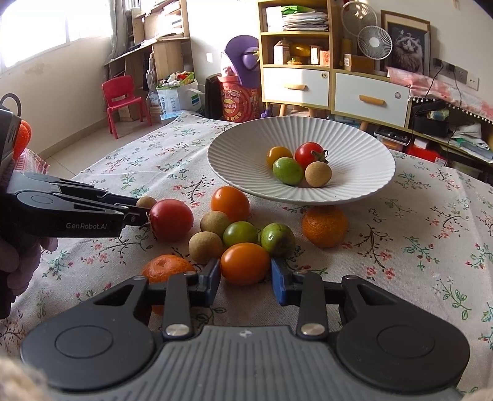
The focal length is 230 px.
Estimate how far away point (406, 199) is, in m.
0.21
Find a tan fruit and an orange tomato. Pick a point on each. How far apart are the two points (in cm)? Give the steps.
Tan fruit: at (317, 173), depth: about 21.6 cm
Orange tomato: at (245, 263), depth: about 13.6 cm
Offset across the image: about 9.9 cm
Depth offset = 21.6 - 13.6 = 8.0 cm
Distance = sqrt(offset across the image^2 + depth offset^2) = sqrt(9.9^2 + 8.0^2) = 12.7 cm
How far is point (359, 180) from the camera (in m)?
0.21
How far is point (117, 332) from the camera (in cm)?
4.8
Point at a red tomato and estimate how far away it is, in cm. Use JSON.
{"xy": [310, 152], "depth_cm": 23.3}
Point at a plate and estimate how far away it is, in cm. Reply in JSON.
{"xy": [362, 164], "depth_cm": 23.3}
